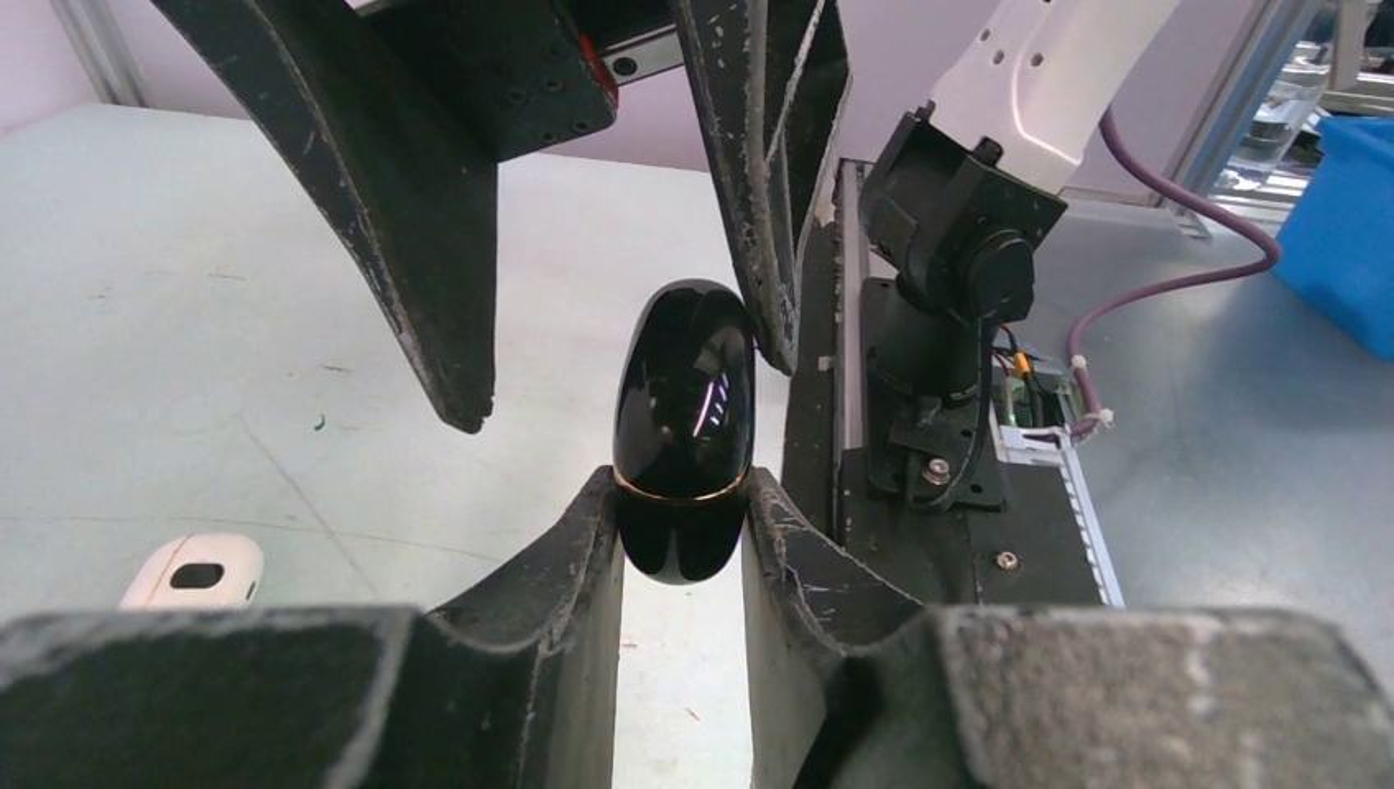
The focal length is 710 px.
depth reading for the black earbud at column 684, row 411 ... 0.114 meters
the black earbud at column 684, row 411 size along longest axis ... 0.054 meters
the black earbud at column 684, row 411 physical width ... 0.023 meters
